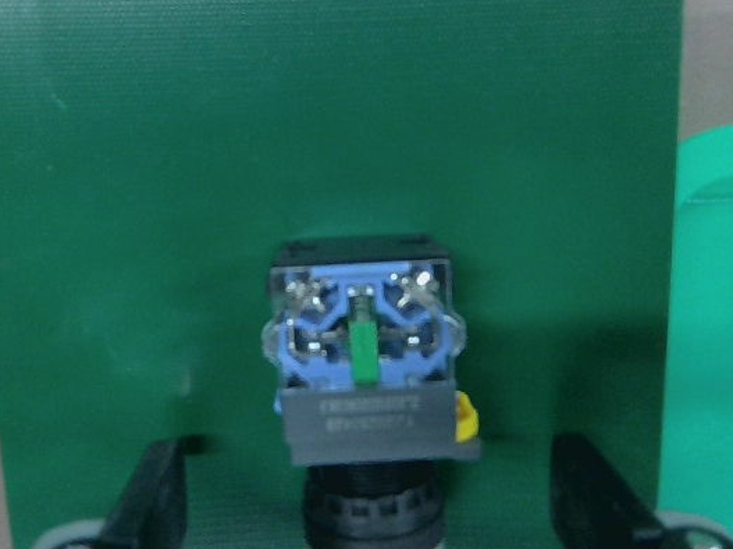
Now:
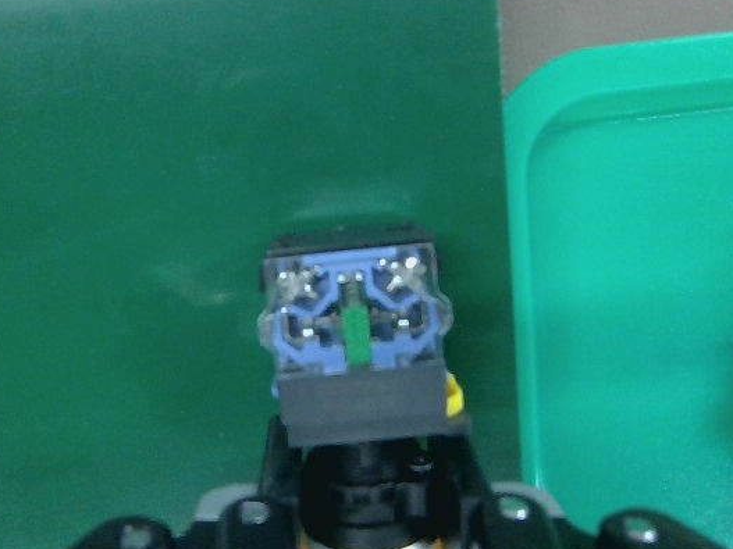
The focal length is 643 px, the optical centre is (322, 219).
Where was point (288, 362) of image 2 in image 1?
moved
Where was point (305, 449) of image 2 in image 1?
on the gripper
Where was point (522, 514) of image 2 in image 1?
on the gripper
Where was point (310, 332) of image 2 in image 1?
moved
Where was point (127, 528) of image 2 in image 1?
on the gripper
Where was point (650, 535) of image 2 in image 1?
on the gripper
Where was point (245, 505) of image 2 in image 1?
on the gripper
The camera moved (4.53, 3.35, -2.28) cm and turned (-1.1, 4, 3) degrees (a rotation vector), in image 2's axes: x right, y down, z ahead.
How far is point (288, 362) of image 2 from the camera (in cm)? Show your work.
Match in image 1: it moved, so can't triangulate
Depth by eye ≈ 13.8 cm
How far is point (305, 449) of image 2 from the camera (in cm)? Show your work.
Match in image 1: it moves with the camera, so can't triangulate
Depth by eye ≈ 14.4 cm
